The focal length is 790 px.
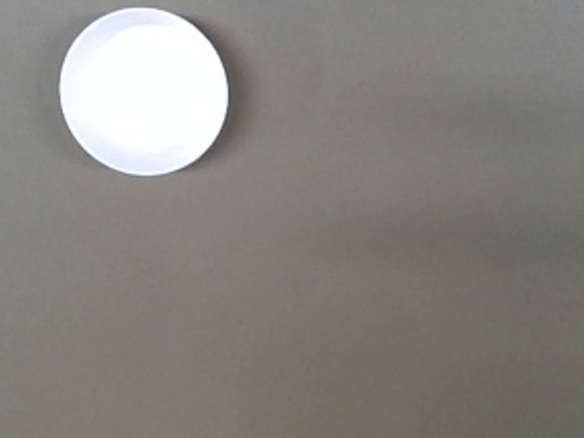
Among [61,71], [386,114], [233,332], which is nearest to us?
[61,71]

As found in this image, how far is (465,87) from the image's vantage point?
59.7 centimetres

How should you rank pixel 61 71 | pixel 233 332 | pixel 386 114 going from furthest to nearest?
pixel 233 332, pixel 386 114, pixel 61 71

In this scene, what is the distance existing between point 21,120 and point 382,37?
0.284 metres

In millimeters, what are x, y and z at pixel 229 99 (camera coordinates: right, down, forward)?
(-48, -91, 597)

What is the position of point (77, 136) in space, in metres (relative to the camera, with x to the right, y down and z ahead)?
(-0.159, -0.062, 0.575)

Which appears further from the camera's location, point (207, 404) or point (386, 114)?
point (207, 404)

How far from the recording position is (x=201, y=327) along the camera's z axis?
642 millimetres

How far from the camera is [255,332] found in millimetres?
644

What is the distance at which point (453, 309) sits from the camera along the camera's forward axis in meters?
0.642

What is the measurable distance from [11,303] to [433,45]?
392 millimetres

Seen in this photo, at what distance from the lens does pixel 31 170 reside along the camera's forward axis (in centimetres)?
60.6

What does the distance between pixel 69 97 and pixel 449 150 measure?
0.291 metres

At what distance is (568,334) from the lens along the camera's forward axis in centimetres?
65.0

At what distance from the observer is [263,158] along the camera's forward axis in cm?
60.8

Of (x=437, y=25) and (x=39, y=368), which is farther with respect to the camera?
(x=39, y=368)

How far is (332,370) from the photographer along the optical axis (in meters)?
0.653

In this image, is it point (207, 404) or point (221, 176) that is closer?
point (221, 176)

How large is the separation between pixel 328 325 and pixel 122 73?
259 mm

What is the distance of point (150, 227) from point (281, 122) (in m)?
0.133

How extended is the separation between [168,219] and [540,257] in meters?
0.298

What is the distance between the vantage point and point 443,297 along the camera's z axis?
640 mm

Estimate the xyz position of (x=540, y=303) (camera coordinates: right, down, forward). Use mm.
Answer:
(202, 69, 642)
